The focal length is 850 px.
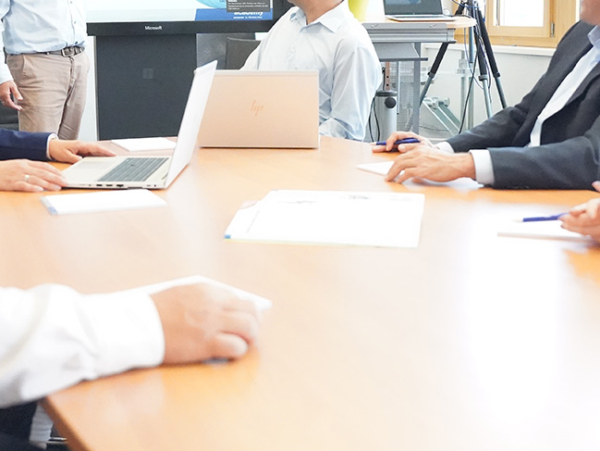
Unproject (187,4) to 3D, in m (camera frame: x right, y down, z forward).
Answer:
(-0.57, -1.13, 4.26)

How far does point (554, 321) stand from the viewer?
0.94 meters

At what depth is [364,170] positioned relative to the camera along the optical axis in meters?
1.90

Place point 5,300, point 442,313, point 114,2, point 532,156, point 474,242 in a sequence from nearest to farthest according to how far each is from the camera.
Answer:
point 5,300
point 442,313
point 474,242
point 532,156
point 114,2

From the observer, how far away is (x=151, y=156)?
2.06 meters

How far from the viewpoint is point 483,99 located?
229 inches

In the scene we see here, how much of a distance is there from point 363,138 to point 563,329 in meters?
2.01

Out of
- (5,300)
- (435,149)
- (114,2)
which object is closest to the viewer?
(5,300)

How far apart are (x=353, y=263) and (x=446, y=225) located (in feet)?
0.91

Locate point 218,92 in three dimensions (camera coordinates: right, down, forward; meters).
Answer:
(-0.22, -0.35, 2.23)

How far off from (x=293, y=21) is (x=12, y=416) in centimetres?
221

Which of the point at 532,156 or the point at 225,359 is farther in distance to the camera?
the point at 532,156

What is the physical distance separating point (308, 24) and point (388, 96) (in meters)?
1.31

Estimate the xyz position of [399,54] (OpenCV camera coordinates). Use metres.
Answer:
(0.51, -0.88, 4.36)

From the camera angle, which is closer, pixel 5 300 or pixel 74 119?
pixel 5 300

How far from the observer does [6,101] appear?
3695 millimetres

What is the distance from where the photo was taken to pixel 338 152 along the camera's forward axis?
7.18 ft

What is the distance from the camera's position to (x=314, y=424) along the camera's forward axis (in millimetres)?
699

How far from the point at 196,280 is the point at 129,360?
0.44ft

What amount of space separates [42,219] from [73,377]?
0.76m

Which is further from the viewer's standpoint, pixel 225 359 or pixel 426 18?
pixel 426 18

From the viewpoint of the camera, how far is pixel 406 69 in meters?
6.50

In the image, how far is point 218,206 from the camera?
155cm
